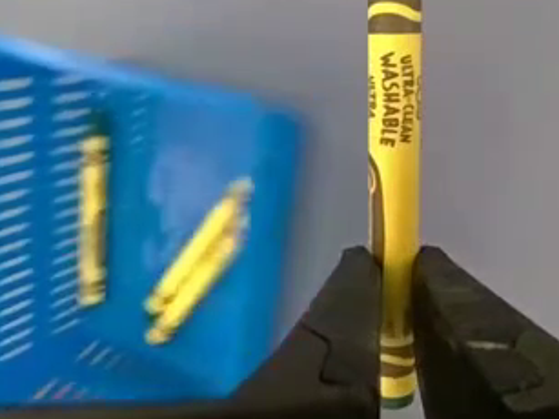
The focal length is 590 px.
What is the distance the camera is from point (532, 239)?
0.190m

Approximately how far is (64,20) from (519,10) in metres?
0.178

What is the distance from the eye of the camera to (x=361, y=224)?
21.5cm

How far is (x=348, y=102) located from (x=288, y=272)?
0.071 metres

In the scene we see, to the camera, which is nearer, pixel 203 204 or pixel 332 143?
pixel 332 143

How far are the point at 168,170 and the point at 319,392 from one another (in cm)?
19.3

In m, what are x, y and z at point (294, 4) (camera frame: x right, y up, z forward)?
(0.005, 0.071, 0.203)

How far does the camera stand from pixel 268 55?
8.37 inches

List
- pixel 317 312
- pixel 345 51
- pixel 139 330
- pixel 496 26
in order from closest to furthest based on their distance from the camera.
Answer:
pixel 317 312 → pixel 496 26 → pixel 345 51 → pixel 139 330

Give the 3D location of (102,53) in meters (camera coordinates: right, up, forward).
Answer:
(-0.070, 0.063, 0.244)

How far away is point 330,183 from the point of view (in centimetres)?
21.6

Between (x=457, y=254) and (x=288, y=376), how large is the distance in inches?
5.99

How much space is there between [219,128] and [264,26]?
0.138ft

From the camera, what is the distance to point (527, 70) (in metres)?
0.176

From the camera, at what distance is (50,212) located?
9.78 inches

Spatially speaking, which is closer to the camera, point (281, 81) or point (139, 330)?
point (281, 81)

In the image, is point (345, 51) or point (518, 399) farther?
point (345, 51)

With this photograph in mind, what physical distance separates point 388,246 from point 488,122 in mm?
110

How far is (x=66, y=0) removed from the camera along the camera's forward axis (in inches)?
9.62

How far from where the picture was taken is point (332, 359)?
0.066 meters

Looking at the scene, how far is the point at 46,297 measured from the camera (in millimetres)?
262

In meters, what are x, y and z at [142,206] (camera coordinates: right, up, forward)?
(-0.056, 0.001, 0.254)

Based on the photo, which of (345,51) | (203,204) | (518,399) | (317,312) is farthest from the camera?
(203,204)
